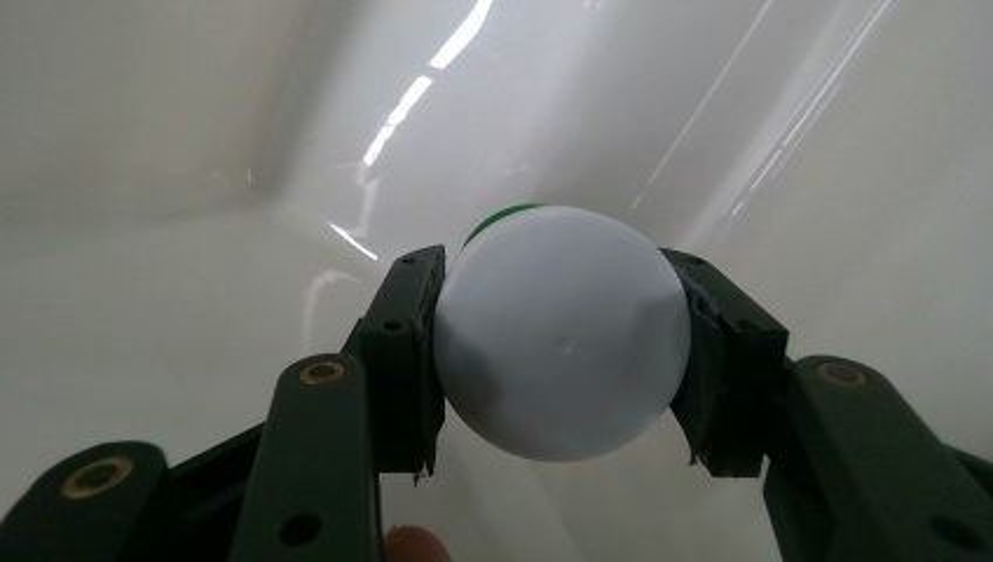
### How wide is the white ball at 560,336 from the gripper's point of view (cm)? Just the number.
4

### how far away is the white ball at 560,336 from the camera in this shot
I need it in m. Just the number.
0.09

